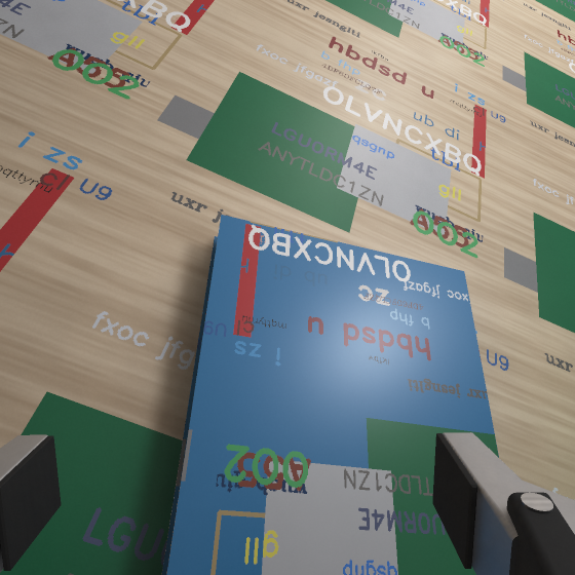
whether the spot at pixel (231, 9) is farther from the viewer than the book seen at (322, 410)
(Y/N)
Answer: Y
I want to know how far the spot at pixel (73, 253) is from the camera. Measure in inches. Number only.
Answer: 7.3
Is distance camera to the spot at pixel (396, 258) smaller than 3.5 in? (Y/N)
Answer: N
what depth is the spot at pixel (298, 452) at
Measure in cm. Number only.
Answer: 15.7
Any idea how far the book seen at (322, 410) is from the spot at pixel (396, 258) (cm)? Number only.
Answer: 8.7
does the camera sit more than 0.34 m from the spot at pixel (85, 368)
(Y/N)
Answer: N
